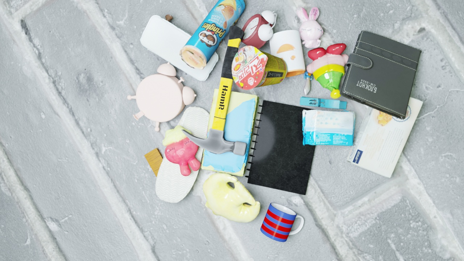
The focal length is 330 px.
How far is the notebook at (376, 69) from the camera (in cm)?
82.2
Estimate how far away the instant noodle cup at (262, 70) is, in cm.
80.3
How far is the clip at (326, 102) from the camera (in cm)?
85.4
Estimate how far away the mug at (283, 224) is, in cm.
88.8
